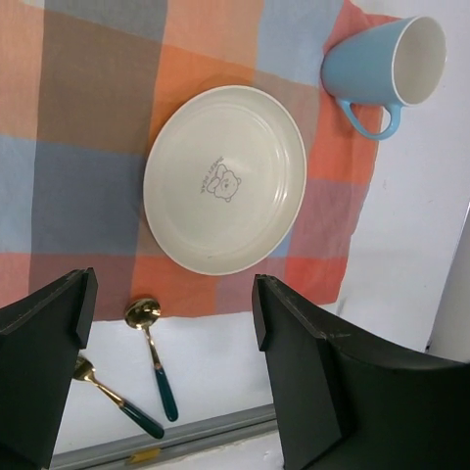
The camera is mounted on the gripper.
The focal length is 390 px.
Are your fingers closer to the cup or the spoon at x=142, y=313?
spoon
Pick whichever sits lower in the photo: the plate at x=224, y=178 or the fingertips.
the fingertips
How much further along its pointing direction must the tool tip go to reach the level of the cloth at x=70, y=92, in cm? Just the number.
22.1
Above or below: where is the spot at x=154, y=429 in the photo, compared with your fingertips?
below
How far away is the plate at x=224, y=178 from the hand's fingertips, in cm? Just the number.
28.6
